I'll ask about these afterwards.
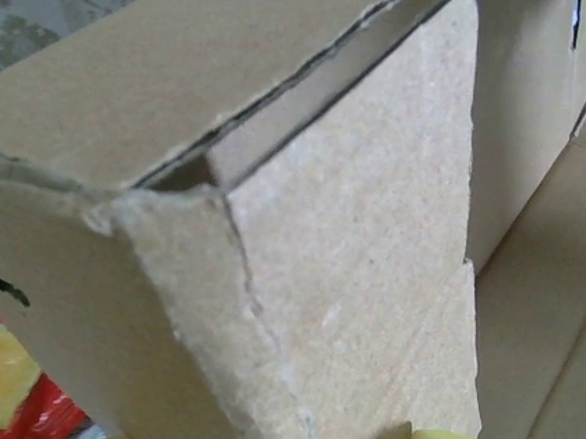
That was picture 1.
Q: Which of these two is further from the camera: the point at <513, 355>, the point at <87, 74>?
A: The point at <513, 355>.
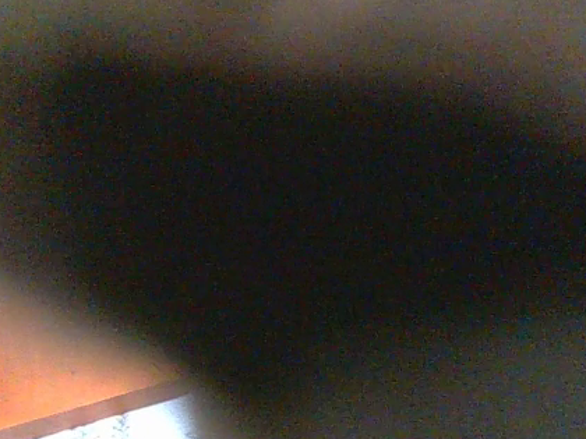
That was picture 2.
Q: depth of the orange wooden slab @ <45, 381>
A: 9.2 in.
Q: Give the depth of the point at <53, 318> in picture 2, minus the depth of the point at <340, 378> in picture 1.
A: 7.2 in.
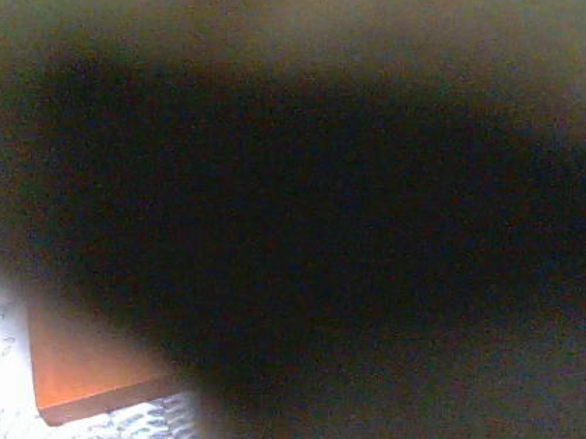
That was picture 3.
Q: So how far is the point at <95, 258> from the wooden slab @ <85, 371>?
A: 2.2 in.
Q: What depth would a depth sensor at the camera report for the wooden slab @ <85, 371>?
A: 7.8 in.
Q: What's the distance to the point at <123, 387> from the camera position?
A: 7.7 in.
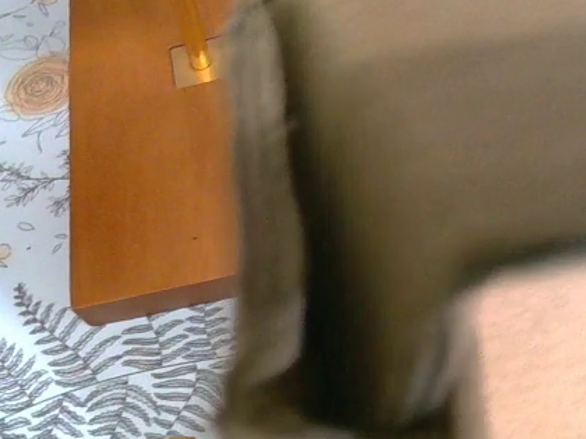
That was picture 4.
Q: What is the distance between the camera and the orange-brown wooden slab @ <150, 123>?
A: 8.9 in.
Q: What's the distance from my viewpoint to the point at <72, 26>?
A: 10.3 in.
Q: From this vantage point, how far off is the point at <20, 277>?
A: 8.4 in.
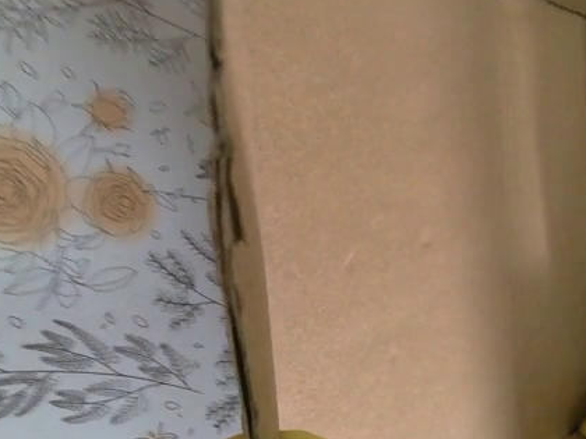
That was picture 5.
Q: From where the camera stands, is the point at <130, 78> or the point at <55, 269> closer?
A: The point at <55, 269>.
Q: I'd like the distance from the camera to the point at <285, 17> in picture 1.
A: 2.8 in.
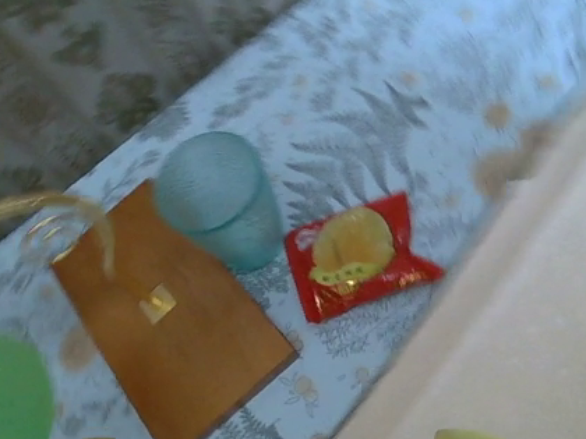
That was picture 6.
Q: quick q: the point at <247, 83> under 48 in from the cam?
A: Yep.
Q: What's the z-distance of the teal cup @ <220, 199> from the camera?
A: 13.8 in.
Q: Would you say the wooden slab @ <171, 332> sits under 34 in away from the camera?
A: Yep.
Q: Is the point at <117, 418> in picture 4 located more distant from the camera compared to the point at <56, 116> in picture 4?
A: Nope.
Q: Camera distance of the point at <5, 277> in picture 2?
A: 10.7 in.
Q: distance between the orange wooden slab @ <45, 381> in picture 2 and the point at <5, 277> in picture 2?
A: 2.7 in.
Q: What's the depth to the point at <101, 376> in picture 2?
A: 9.2 in.
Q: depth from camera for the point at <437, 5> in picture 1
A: 2.9 in.
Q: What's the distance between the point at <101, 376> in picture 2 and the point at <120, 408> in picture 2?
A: 0.7 in.
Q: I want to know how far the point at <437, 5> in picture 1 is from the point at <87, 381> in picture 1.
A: 2.9 in.
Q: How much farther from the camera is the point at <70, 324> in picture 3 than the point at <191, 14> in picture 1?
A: 5.1 in.
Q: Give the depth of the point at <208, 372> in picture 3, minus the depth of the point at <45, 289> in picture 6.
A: -10.7 in.
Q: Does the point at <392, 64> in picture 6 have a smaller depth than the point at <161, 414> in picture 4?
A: Nope.
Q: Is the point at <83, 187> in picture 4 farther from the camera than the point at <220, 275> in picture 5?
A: Nope.
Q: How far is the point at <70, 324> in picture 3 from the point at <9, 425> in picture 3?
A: 1.8 in.
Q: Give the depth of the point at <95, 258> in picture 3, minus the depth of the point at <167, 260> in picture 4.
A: 1.7 in.
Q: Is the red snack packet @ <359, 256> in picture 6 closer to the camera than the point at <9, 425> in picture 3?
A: Nope.
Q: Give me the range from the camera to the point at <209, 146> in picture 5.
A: 10.0 in.
